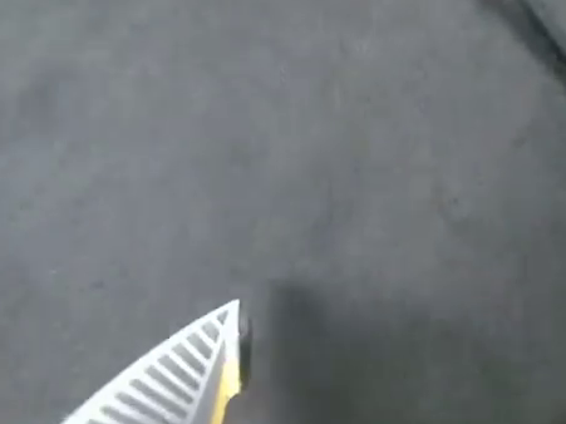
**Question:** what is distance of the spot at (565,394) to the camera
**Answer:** 14 centimeters.

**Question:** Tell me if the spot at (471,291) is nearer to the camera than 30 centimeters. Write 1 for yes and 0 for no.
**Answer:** 1

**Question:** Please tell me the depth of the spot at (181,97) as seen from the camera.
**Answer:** 14 centimeters.

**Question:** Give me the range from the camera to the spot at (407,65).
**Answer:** 13 centimeters.

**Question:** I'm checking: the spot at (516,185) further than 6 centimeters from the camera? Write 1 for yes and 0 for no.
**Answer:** 1

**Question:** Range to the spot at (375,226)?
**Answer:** 14 centimeters.

